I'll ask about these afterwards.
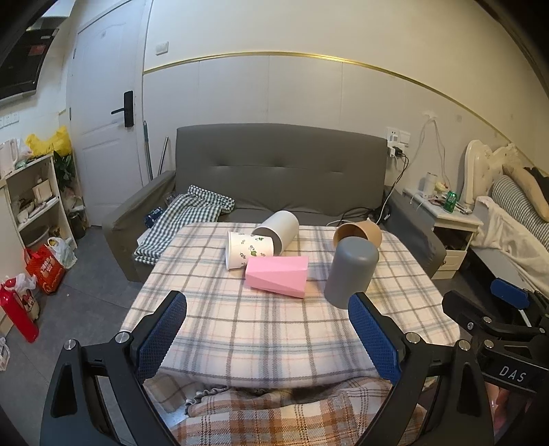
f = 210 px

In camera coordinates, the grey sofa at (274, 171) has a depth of 1029 mm.
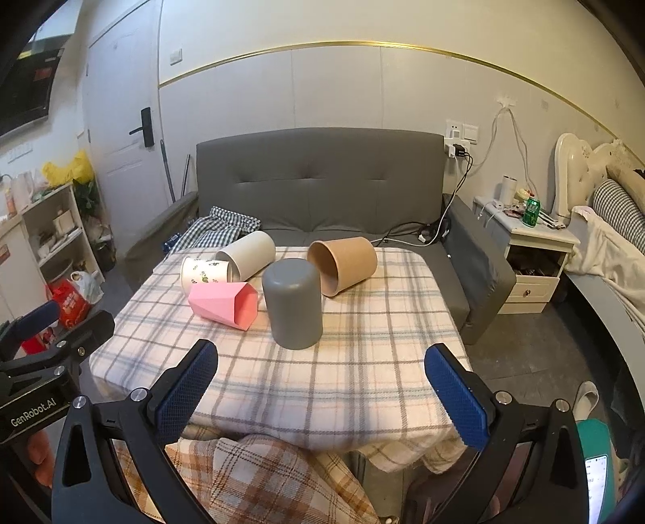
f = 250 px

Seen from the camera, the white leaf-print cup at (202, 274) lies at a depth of 373 mm.
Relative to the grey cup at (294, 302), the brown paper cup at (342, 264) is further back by 85 mm.
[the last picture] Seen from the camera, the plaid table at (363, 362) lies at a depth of 289 mm.
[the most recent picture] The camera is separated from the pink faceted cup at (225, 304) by 309 mm.
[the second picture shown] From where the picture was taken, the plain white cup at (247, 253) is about 415 mm away.
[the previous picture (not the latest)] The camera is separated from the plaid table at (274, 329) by 279 mm.
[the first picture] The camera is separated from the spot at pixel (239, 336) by 266 mm.
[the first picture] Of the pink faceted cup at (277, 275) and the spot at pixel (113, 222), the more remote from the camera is the spot at pixel (113, 222).
